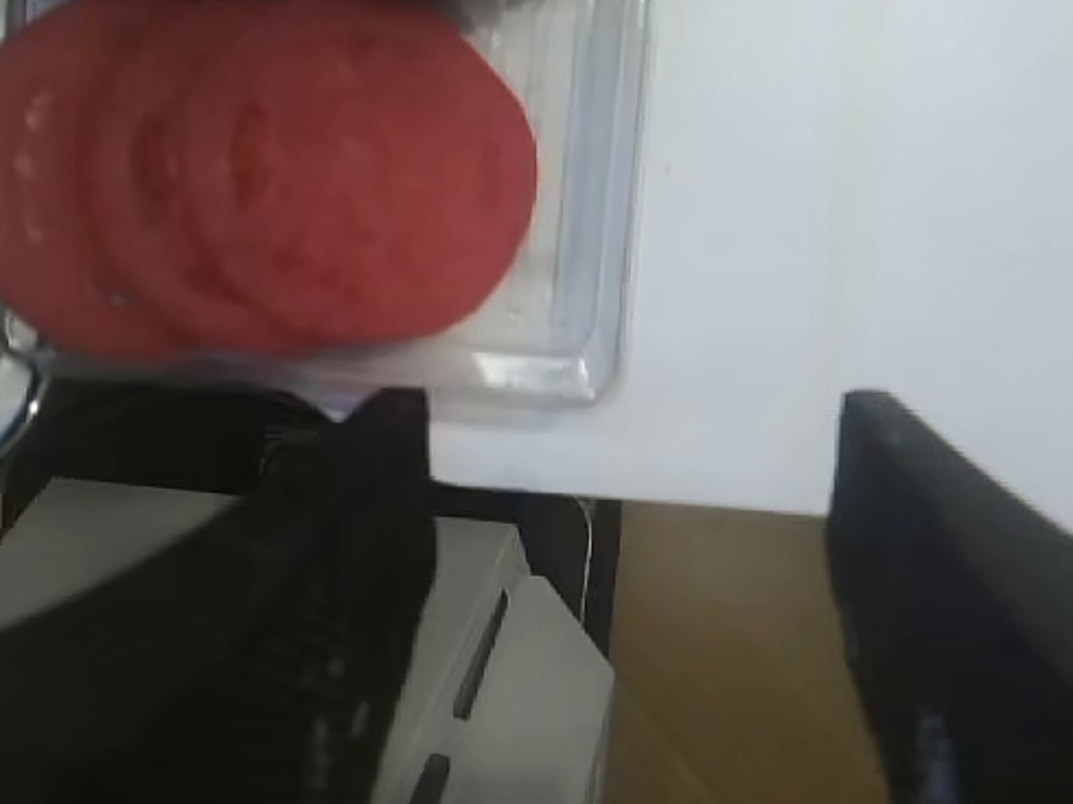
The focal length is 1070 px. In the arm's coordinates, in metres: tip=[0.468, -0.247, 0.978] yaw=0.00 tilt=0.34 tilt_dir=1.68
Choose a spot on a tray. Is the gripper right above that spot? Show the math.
Tray: at (561, 36)
Going straight down, the gripper lands at: (654, 320)
Gap right in the picture ≈ -0.024 m
Gap up in the picture ≈ 0.073 m
Picture right, in the arm's axes = (cos(yaw), sin(yaw)) = (cos(0.00), sin(0.00)) = (1.000, 0.000)
Picture up, in the arm's axes = (-sin(yaw), cos(yaw)) = (0.000, 1.000)
Move = gap right × picture right + gap up × picture up = -0.024 × (1.000, 0.000) + 0.073 × (0.000, 1.000) = (-0.024, 0.073) m
Goal = tip + move = (0.468, -0.247) + (-0.024, 0.073) = (0.444, -0.174) m
Length of the move = √((-0.024)² + 0.073²) = 0.077 m
Lined up (within 0.02 m)? 0.077 ≥ 0.02, so no
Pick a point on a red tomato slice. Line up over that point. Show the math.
Red tomato slice: at (362, 156)
Going straight down, the gripper lands at: (654, 320)
Gap right in the picture ≈ -0.065 m
Gap up in the picture ≈ 0.041 m
Picture right, in the arm's axes = (cos(yaw), sin(yaw)) = (cos(0.00), sin(0.00)) = (1.000, 0.000)
Picture up, in the arm's axes = (-sin(yaw), cos(yaw)) = (0.000, 1.000)
Move = gap right × picture right + gap up × picture up = -0.065 × (1.000, 0.000) + 0.041 × (0.000, 1.000) = (-0.065, 0.041) m
Goal = tip + move = (0.468, -0.247) + (-0.065, 0.041) = (0.403, -0.206) m
Length of the move = √((-0.065)² + 0.041²) = 0.077 m
Lined up before the move (within 0.02 m)? 0.077 ≥ 0.02, so no
